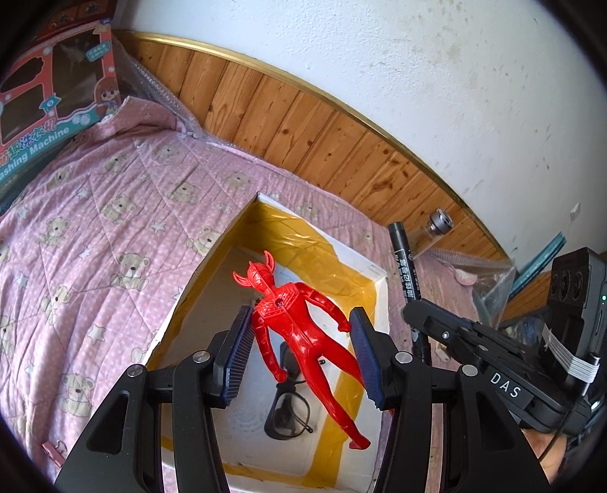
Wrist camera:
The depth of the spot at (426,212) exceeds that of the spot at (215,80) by 10 inches.
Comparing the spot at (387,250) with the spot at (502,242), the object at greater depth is the spot at (502,242).
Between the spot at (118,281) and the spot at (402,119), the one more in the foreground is the spot at (118,281).
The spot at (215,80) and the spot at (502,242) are 45 inches apart.
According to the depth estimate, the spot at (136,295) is 10 inches from the camera.
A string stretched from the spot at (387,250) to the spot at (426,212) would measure 8 inches.
